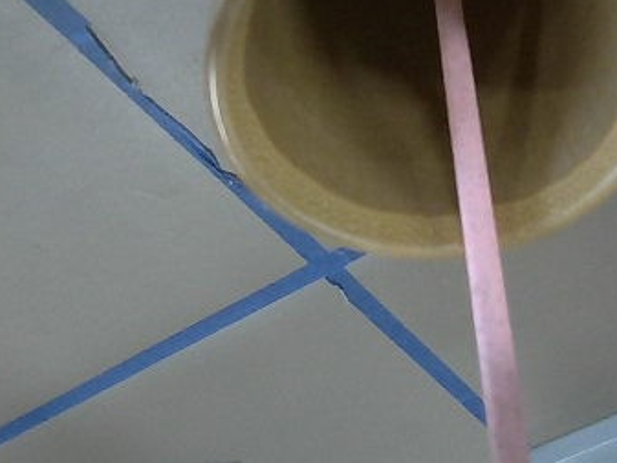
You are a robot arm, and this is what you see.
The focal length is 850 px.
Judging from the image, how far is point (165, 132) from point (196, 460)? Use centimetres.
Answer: about 22 cm
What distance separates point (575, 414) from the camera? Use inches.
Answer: about 17 in
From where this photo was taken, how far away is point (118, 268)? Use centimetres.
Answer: about 36 cm
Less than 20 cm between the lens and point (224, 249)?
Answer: no
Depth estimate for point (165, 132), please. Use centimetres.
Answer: about 31 cm
